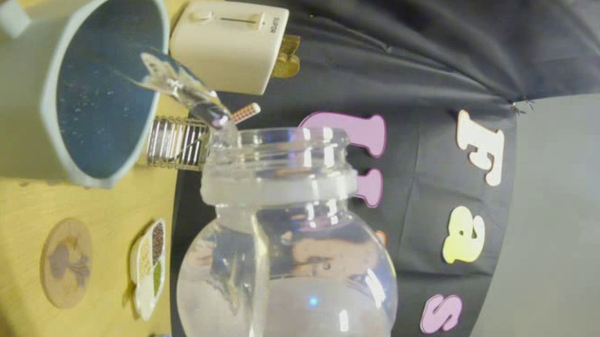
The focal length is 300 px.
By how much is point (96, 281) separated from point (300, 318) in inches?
10.51

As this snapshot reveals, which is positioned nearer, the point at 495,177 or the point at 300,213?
the point at 300,213

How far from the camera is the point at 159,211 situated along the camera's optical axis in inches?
18.42

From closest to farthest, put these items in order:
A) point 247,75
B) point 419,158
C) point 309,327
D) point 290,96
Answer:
point 309,327 < point 247,75 < point 290,96 < point 419,158

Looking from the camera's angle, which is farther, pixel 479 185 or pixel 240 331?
pixel 479 185

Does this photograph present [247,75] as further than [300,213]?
Yes

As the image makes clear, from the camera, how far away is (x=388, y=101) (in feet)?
3.264

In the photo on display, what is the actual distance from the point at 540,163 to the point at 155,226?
174.7 centimetres

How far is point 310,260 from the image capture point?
69 millimetres

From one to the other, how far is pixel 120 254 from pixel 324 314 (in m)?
0.324

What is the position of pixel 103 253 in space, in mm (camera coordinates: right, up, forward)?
(-204, -86, 249)

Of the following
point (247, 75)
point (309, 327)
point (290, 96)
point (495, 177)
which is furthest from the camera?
point (495, 177)

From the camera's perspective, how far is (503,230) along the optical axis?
1.192m

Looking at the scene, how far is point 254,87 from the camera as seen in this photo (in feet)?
1.733

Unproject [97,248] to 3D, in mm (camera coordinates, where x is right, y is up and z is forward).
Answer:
(-199, -76, 233)

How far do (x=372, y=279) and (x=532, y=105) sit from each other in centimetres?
168.6

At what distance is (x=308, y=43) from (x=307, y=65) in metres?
0.102

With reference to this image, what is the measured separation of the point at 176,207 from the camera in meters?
0.760

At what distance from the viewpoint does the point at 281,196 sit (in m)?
0.072

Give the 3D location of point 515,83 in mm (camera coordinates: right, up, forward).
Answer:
(938, 523, 1042)

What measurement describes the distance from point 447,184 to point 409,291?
1.625 ft

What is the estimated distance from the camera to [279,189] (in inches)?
2.84

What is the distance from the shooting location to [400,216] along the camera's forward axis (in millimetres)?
967
